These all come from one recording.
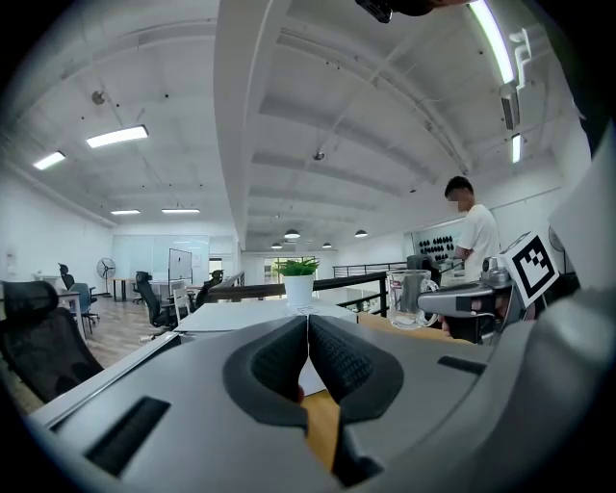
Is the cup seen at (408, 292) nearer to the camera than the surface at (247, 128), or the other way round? cup seen at (408, 292)
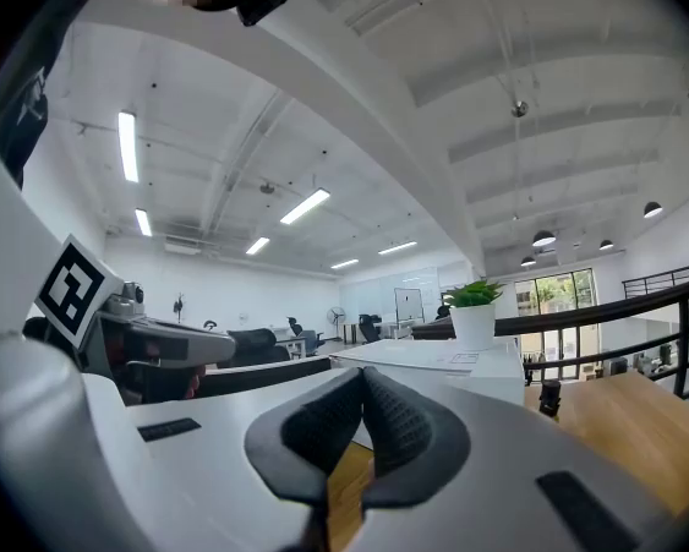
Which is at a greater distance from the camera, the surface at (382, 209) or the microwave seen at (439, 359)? surface at (382, 209)
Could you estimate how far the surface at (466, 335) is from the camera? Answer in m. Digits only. 0.35
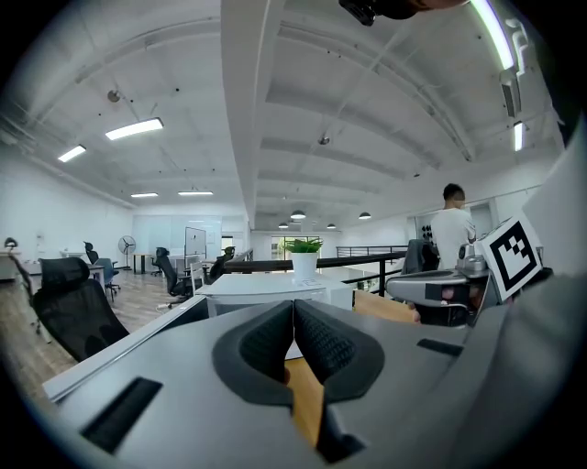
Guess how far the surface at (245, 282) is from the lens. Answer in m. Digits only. 0.47
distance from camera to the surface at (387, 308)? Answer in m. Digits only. 0.70
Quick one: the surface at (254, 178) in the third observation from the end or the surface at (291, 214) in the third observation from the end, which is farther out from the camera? surface at (291, 214) in the third observation from the end
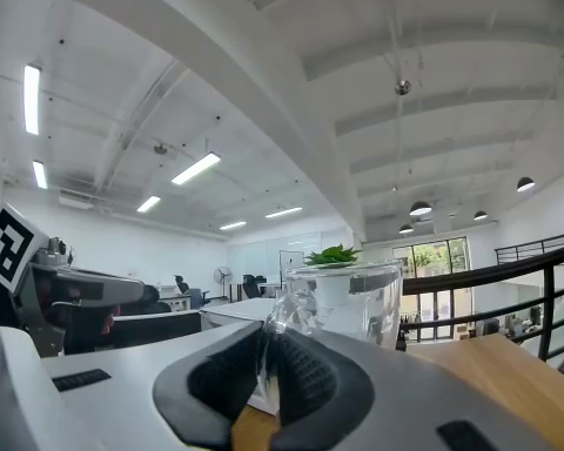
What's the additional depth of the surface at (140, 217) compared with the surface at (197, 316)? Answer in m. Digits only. 4.49
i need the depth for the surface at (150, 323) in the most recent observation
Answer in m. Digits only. 0.34
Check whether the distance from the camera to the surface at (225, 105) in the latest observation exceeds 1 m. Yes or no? yes
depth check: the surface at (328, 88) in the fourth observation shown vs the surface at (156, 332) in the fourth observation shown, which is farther surface at (328, 88) in the fourth observation shown
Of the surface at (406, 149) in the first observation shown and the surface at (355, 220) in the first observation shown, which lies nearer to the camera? surface at (406, 149) in the first observation shown
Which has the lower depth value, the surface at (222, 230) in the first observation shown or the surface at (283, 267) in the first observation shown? surface at (283, 267) in the first observation shown
